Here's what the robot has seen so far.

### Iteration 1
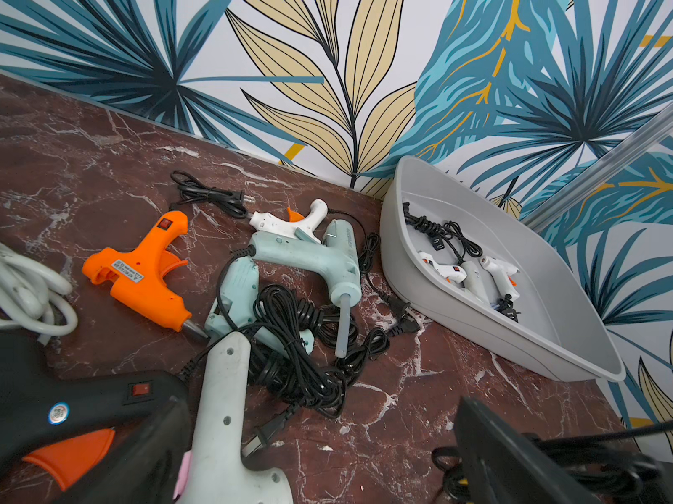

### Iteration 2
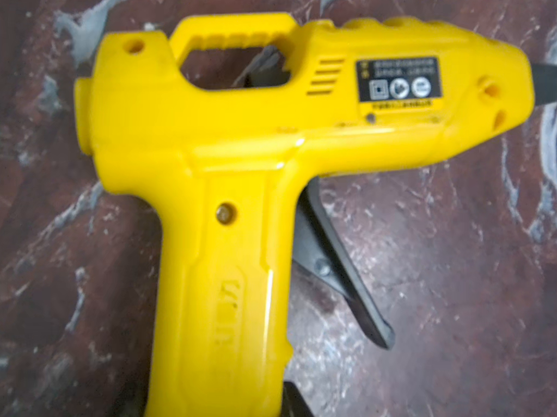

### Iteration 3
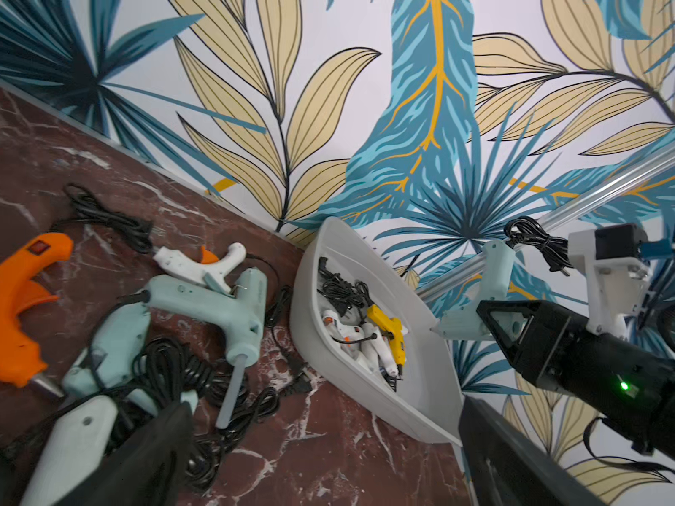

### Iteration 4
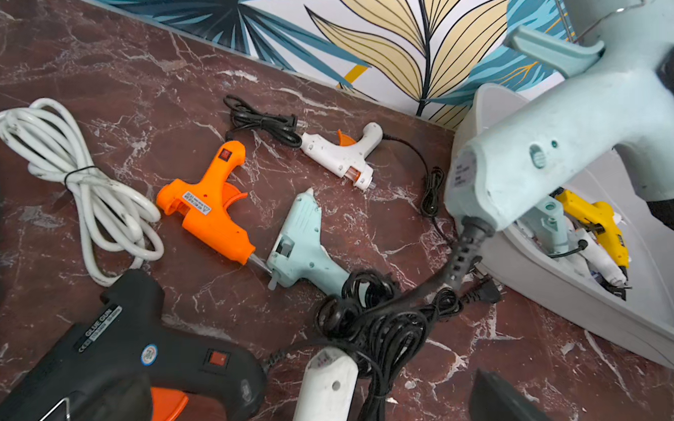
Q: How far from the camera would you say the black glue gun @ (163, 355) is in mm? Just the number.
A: 213
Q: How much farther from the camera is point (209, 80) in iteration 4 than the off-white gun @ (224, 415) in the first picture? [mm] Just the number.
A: 212
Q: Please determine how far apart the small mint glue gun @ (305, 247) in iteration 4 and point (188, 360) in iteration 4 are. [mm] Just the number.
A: 151
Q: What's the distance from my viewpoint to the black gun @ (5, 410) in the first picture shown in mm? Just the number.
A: 163
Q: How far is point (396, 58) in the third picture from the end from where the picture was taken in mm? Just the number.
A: 87
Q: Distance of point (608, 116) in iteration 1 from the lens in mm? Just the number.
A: 611
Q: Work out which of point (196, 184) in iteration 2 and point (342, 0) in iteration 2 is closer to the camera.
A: point (196, 184) in iteration 2
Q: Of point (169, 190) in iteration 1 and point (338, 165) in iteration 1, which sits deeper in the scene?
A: point (338, 165) in iteration 1
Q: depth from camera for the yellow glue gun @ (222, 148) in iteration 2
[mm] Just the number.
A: 75
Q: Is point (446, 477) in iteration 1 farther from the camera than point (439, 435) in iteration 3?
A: No.
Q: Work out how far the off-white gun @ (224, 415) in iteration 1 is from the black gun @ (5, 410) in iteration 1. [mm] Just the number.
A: 131
